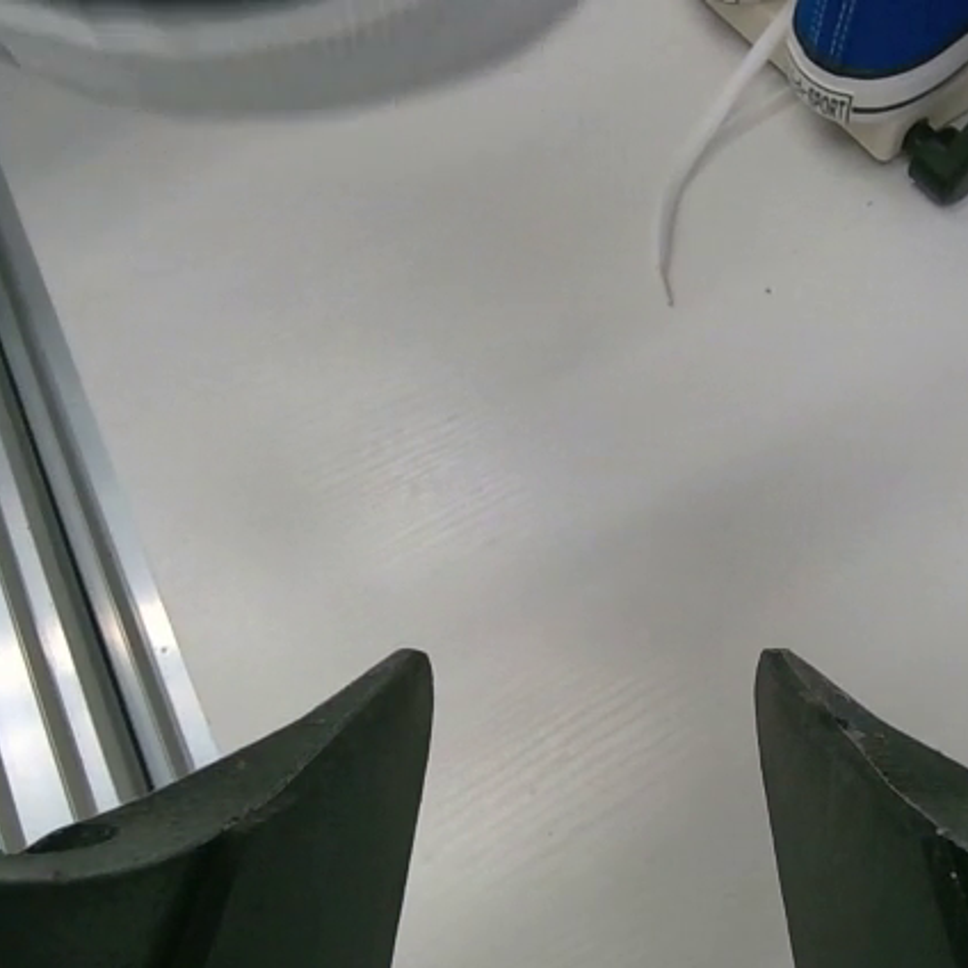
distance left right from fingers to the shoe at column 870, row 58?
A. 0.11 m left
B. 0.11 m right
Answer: B
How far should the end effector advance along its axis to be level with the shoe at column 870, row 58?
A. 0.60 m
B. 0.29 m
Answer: B
